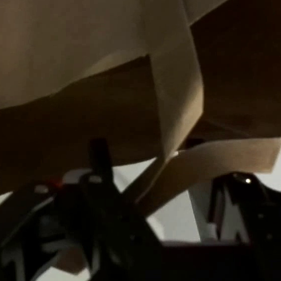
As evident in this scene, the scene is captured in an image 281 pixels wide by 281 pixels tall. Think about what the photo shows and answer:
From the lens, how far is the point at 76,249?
0.13 metres

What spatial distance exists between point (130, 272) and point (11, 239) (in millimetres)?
35

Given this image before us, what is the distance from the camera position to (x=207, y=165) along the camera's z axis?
0.442ft

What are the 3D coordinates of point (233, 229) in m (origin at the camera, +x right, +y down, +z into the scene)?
(0.027, 0.027, 0.117)

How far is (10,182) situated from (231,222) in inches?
4.47

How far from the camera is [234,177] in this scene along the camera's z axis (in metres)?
0.14

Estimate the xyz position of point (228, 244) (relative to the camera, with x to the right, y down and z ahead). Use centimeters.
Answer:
(2.3, 2.8, 10.3)

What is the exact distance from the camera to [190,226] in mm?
601

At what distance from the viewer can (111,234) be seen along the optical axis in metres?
0.09

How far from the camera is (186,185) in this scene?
135mm

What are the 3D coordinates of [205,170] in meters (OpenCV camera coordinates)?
(0.022, 0.011, 0.135)

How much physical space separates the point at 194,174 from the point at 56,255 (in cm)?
5.6

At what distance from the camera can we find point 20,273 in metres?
0.10

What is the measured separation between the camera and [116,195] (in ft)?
0.38

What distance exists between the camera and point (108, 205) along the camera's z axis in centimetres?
10.5
